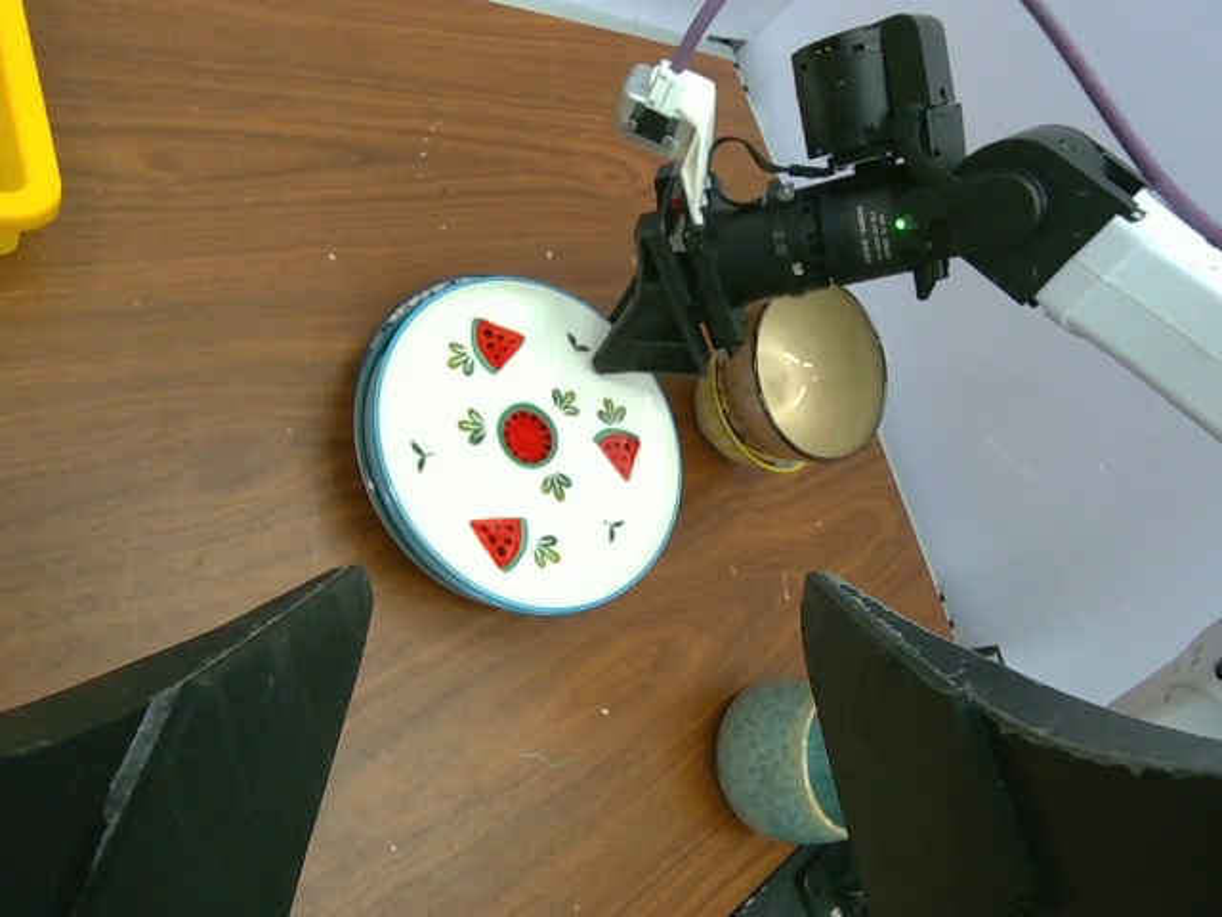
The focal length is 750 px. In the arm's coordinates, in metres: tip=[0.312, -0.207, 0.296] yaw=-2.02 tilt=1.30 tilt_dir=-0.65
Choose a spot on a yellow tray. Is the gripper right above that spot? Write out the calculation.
Yellow tray: at (31, 182)
Spot straight below the gripper: (257, 692)
Gap right in the image: about -0.136 m
Gap up in the image: about 0.190 m
Image right, in the arm's axes = (cos(yaw), sin(yaw)) = (cos(-2.02), sin(-2.02)) = (-0.434, -0.901)
Image up, in the arm's axes = (-sin(yaw), cos(yaw)) = (0.901, -0.434)
Move = gap right * image right + gap up * image up = -0.136 * (-0.434, -0.901) + 0.190 * (0.901, -0.434) = (0.230, 0.040) m
New position = tip + move = (0.312, -0.207) + (0.230, 0.040) = (0.542, -0.167) m
Length of the move = sqrt(0.230^2 + 0.040^2) = 0.233 m
Lined up (within 0.02 m)? 0.233 >= 0.02, so no
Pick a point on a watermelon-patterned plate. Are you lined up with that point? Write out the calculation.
Watermelon-patterned plate: at (524, 472)
Spot straight below the gripper: (257, 692)
Gap right in the image: about 0.116 m
Gap up in the image: about 0.129 m
Image right, in the arm's axes = (cos(yaw), sin(yaw)) = (cos(-2.02), sin(-2.02)) = (-0.434, -0.901)
Image up, in the arm's axes = (-sin(yaw), cos(yaw)) = (0.901, -0.434)
Move = gap right * image right + gap up * image up = 0.116 * (-0.434, -0.901) + 0.129 * (0.901, -0.434) = (0.066, -0.161) m
New position = tip + move = (0.312, -0.207) + (0.066, -0.161) = (0.378, -0.368) m
Length of the move = sqrt(0.066^2 + (-0.161)^2) = 0.174 m
Lined up (within 0.02 m)? 0.174 >= 0.02, so no
